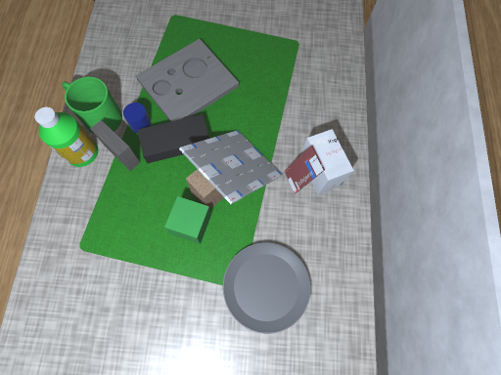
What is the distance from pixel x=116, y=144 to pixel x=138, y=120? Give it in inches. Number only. 3
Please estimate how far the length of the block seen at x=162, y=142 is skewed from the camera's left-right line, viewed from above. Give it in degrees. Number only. 16
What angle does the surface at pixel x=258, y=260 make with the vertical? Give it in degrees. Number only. 89
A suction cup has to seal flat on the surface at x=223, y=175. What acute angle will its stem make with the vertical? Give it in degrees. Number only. 38
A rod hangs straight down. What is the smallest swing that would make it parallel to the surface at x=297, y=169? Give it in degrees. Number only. 25
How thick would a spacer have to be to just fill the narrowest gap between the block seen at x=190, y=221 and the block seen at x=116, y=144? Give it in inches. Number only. 5
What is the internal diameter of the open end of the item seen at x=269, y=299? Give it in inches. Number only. 6
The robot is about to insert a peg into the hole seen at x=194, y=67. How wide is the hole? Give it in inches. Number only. 2
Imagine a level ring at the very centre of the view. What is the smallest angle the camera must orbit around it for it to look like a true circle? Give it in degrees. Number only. 19
